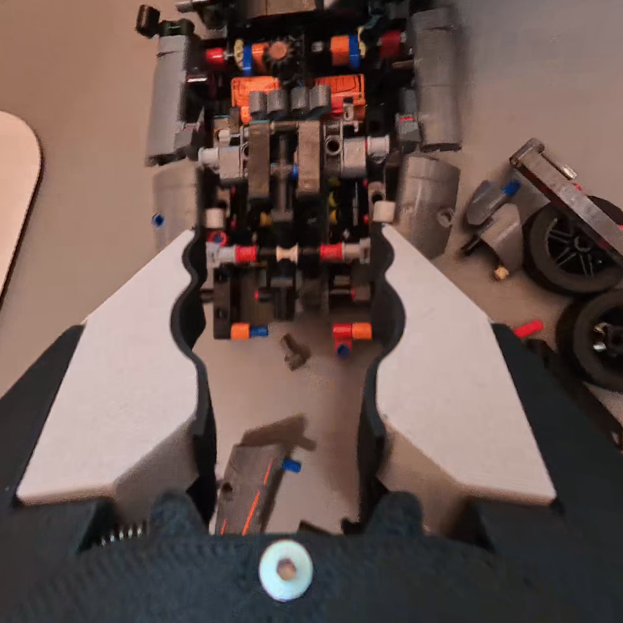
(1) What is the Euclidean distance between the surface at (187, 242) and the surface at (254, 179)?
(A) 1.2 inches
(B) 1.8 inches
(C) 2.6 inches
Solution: (B)
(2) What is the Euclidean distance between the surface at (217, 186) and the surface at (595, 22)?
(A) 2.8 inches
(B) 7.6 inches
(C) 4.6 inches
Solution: (B)
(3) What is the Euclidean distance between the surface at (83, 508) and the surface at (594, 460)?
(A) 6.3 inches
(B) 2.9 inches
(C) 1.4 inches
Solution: (B)
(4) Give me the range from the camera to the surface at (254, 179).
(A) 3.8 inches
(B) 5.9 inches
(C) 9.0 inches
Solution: (B)
